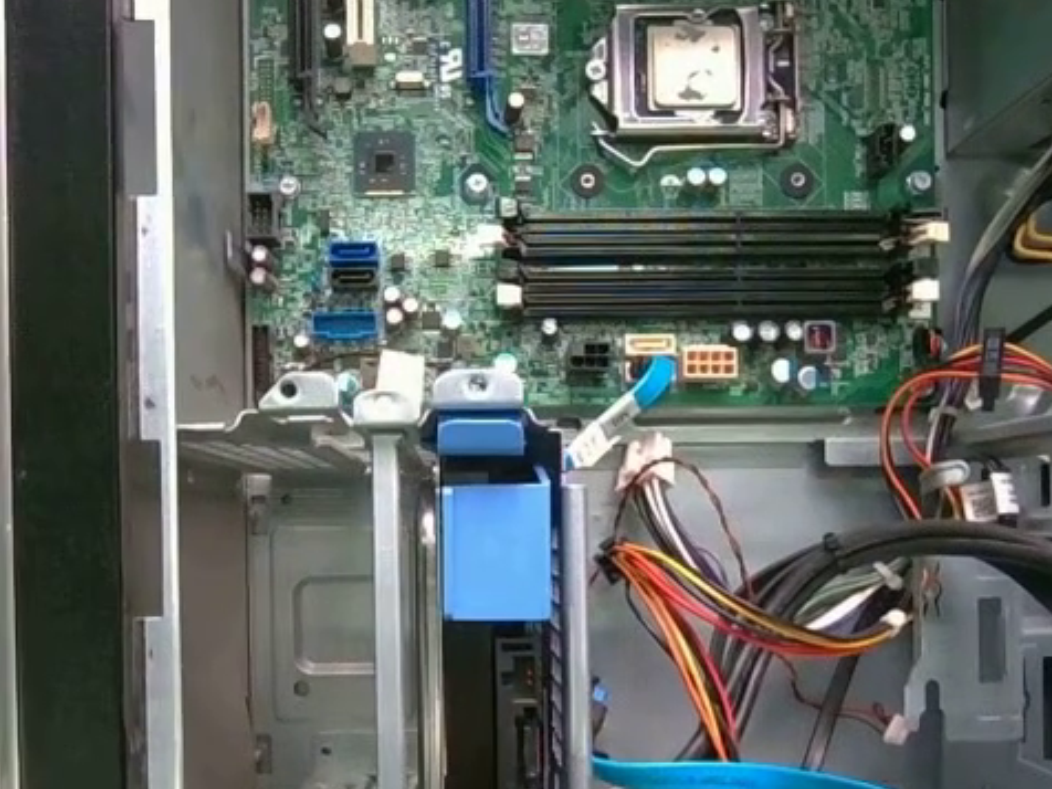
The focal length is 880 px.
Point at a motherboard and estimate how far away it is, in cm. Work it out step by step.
Location: (562, 184)
Edge pixels: (248, 197), (933, 197)
Size in pixels = 933 − 248 = 685 px
True size ≈ 24.5 cm
Distance = focal length × true size / size in pixels = 880 × 24.5 / 685 = 31.5 cm
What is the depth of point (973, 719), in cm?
27.2
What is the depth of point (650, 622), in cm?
26.4
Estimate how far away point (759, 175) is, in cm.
31.3
